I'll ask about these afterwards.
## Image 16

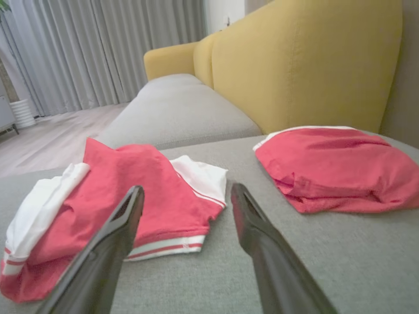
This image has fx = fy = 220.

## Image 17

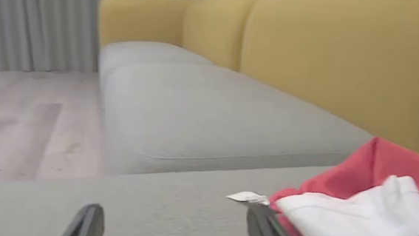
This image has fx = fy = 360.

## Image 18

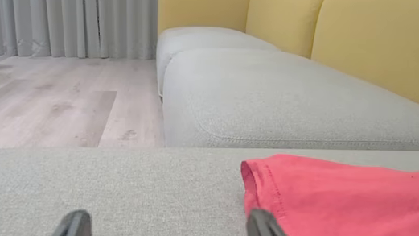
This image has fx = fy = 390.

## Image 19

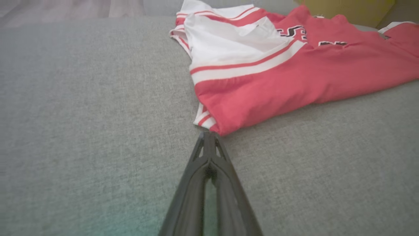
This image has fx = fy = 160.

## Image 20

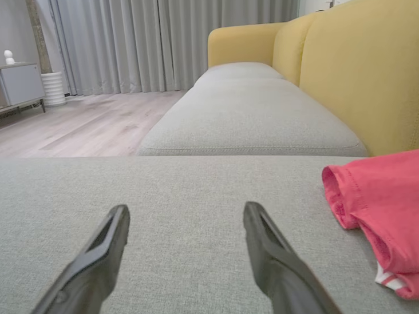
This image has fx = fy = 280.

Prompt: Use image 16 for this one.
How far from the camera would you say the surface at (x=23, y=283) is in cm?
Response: 16.3

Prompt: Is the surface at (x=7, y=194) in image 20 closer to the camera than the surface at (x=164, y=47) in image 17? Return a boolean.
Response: True

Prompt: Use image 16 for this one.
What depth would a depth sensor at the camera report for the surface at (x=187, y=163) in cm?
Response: 30.3

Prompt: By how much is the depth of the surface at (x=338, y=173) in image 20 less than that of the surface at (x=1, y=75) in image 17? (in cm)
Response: 283.7

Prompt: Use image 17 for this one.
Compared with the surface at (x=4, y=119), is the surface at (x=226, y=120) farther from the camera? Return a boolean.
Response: False

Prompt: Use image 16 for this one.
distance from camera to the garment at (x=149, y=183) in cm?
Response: 24.8

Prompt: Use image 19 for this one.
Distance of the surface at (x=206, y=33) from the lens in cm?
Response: 17.7

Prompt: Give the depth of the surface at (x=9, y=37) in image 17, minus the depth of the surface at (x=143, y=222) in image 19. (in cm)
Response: 329.2

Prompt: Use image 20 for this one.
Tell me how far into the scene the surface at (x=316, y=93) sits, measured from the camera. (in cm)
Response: 122.9

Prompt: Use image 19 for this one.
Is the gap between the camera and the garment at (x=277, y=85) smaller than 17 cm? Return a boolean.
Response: True

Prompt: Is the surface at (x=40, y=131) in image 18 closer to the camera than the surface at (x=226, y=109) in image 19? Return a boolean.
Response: False

